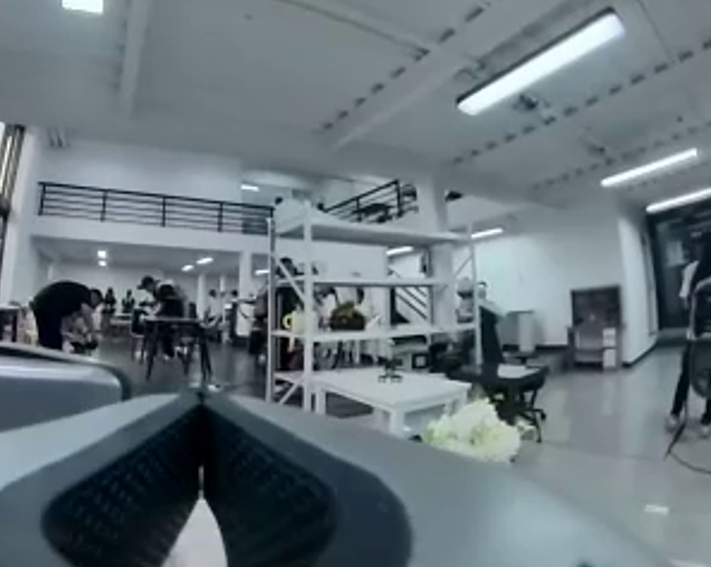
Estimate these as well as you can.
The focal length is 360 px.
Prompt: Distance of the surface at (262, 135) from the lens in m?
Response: 3.04 metres.

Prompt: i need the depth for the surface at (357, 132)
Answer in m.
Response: 3.12 metres.

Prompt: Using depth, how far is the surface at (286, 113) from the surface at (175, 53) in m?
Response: 1.24 metres.

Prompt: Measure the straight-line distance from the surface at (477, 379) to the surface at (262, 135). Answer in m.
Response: 2.82 metres.

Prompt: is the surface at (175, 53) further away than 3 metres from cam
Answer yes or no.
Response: No.

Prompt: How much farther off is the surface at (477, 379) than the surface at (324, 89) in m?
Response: 0.53 metres.

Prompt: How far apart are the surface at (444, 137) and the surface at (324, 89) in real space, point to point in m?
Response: 1.71 metres.

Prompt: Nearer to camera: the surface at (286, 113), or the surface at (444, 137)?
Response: The surface at (286, 113).

